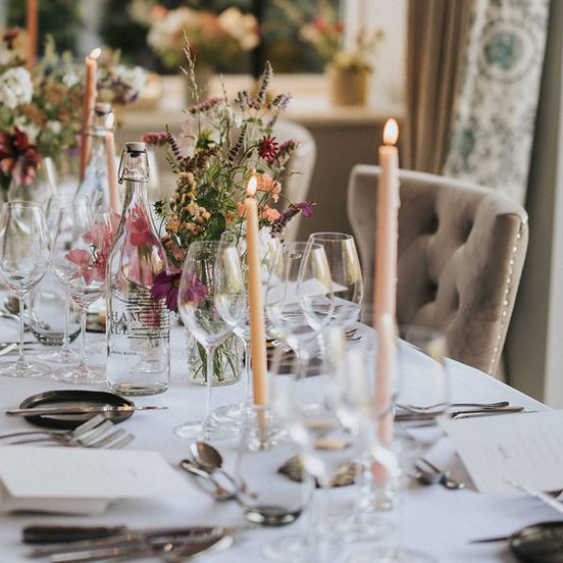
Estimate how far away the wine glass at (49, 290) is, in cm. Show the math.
Opposite edges: (48, 196), (56, 362)
Real span across the line of sight ≈ 22.0 cm
Span in the image = sqrt((56 - 48)^2 + (362 - 196)^2) = 166 px
Focal length ≈ 2230 px
Depth = focal length * real span / span in the image = 2230 * 22.0 / 166 = 295.5 cm
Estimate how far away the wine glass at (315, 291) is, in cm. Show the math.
Opposite edges: (310, 239), (323, 356)
Real span across the line of sight ≈ 14.2 cm
Span in the image = sqrt((323 - 310)^2 + (356 - 239)^2) = 118 px
Depth = focal length * real span / span in the image = 2230 * 14.2 / 118 = 268.4 cm
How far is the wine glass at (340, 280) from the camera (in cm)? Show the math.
Opposite edges: (326, 232), (354, 330)
Real span across the line of sight ≈ 12.4 cm
Span in the image = sqrt((354 - 326)^2 + (330 - 232)^2) = 102 px
Depth = focal length * real span / span in the image = 2230 * 12.4 / 102 = 271.1 cm
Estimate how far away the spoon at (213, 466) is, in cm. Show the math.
Opposite edges: (190, 444), (242, 489)
Real span across the line of sight ≈ 7.8 cm
Span in the image = sqrt((242 - 190)^2 + (489 - 444)^2) = 69 px
Depth = focal length * real span / span in the image = 2230 * 7.8 / 69 = 252.1 cm
